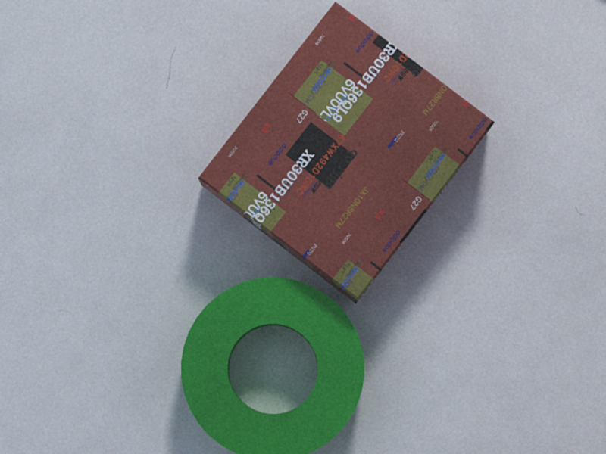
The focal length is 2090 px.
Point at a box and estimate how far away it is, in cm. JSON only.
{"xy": [345, 152], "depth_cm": 73.6}
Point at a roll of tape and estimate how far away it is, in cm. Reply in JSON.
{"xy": [248, 316], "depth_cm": 74.0}
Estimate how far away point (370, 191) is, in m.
0.735
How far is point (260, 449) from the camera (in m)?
0.736
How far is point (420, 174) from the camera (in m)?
0.736
